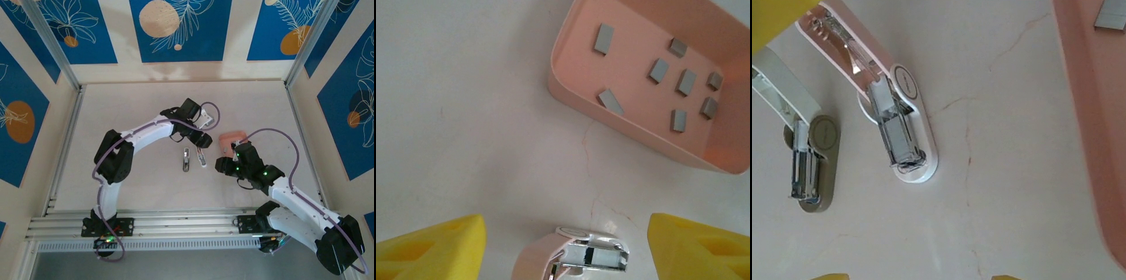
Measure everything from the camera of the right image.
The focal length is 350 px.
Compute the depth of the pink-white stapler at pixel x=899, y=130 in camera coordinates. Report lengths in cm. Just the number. 19.4
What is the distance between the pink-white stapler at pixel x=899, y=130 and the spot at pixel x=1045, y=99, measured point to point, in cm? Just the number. 7.7
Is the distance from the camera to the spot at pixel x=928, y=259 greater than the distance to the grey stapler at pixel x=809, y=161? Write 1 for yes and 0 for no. 0
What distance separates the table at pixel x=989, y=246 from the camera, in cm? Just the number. 17.8
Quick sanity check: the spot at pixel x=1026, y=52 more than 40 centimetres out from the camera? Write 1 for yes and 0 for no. 0
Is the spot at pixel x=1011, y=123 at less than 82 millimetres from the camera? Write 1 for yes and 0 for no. 0
